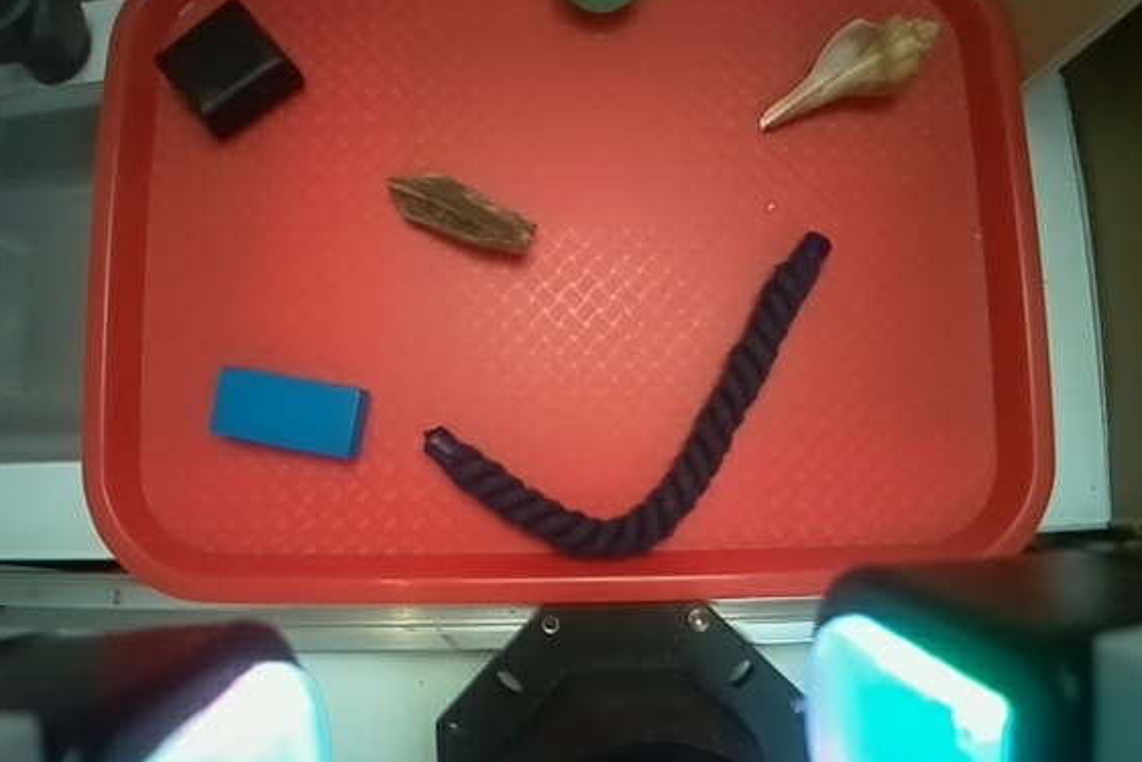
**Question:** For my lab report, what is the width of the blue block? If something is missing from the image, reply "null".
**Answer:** about 1.3 inches

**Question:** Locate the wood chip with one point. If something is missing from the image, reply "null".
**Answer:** 463,216

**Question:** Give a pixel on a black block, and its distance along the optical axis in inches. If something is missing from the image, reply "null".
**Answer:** 231,68, 11.3 inches

